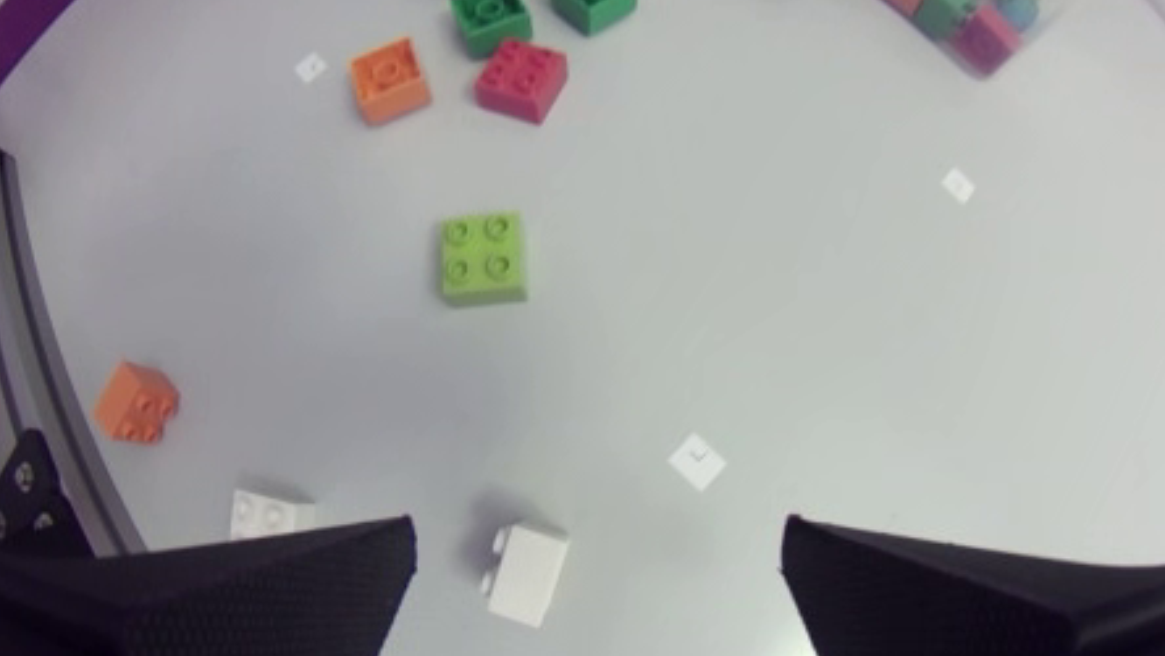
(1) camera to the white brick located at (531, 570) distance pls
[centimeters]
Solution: Around 19.4 centimeters.
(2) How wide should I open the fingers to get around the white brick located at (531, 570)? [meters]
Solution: Around 0.023 meters.
